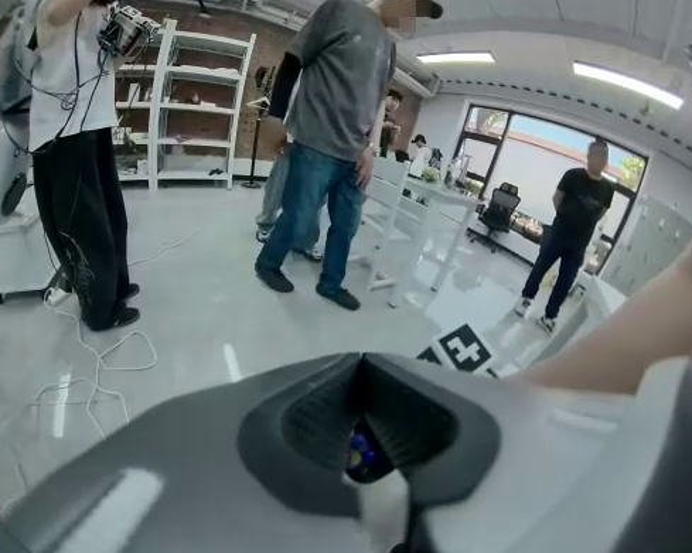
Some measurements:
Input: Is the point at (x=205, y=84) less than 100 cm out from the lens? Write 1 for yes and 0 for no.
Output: 0
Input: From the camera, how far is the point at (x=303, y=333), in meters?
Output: approximately 1.033 m
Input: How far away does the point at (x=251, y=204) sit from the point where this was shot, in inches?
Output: approximately 89.4 in
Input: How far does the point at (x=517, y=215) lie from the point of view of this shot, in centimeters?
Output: approximately 306.6 cm
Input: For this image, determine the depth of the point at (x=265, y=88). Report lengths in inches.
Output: approximately 83.1 in
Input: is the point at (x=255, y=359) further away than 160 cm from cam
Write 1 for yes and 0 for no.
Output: 0
